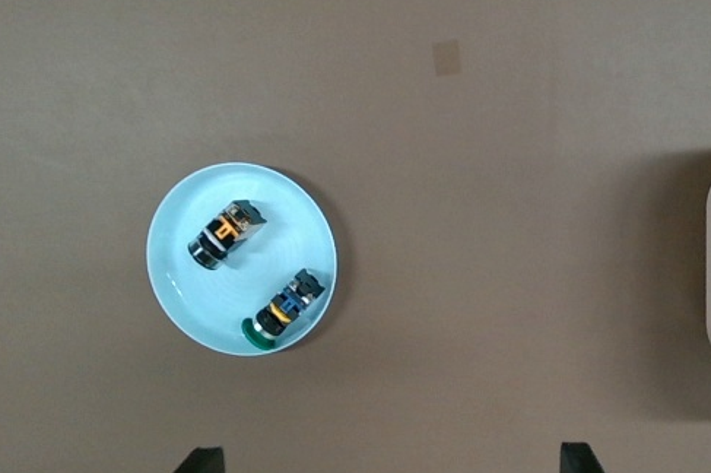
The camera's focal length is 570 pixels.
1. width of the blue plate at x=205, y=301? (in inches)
Approximately 7.2 inches.
